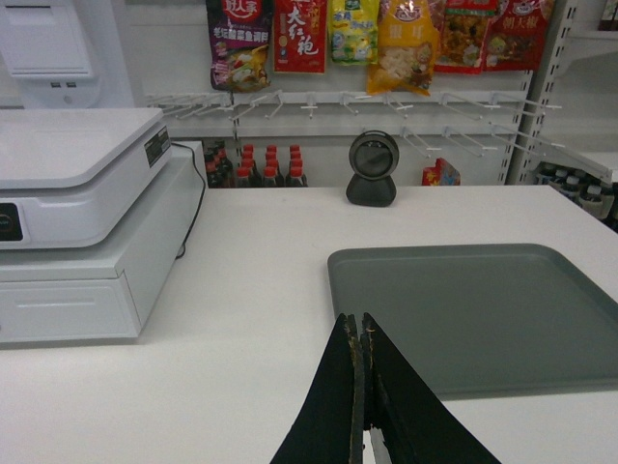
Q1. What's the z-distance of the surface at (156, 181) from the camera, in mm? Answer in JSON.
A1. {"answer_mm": 556}

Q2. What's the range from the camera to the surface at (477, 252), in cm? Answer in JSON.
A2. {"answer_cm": 58.5}

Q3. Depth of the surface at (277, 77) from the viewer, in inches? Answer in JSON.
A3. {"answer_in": 43.7}

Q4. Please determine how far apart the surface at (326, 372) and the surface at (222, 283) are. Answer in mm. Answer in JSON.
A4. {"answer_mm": 472}

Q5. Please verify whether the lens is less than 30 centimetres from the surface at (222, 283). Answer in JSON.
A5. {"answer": false}

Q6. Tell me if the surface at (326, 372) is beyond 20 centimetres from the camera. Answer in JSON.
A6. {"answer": false}

